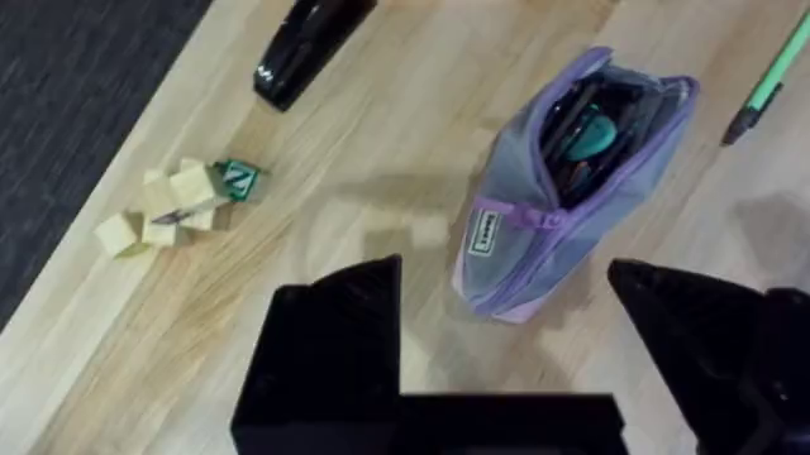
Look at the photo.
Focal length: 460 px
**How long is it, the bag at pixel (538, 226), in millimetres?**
About 220 millimetres.

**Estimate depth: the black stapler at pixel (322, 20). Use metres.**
About 0.38 metres.

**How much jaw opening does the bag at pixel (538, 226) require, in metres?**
About 0.10 metres.

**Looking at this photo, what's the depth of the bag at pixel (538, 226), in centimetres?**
About 31 centimetres.

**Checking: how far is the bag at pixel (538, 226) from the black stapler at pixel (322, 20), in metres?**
About 0.24 metres.

